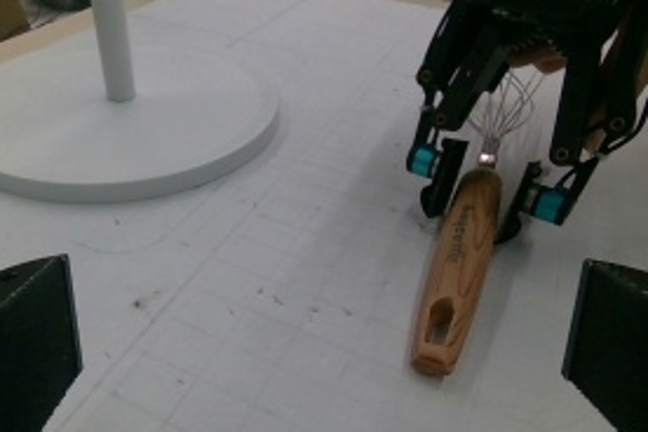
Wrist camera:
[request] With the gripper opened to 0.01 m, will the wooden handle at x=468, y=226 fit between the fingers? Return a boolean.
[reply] false
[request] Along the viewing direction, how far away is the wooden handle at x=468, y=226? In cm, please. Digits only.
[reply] 23.6
